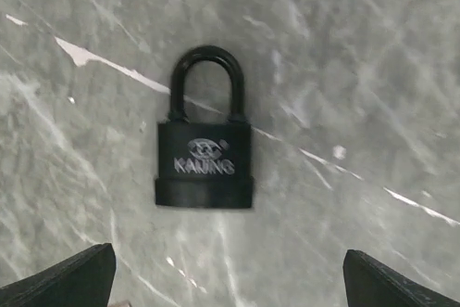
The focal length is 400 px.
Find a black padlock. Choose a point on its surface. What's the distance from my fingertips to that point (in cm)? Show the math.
Where the fingertips would meet: pixel (228, 256), depth ≈ 14.9 cm
Black padlock: pixel (204, 179), depth ≈ 22.0 cm
Forward = object depth - fingertip depth = 22.0 - 14.9 = 7.1 cm
Right of the fingertips ≈ -1.6 cm
Down from the fingertips ≈ -3.4 cm
Straight-line distance = √(forward² + right² + down²) = √(7.1² + (-1.6)² + (-3.4)²) = 8.0 cm
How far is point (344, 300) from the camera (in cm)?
26.9
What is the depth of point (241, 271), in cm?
26.5
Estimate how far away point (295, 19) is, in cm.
22.0
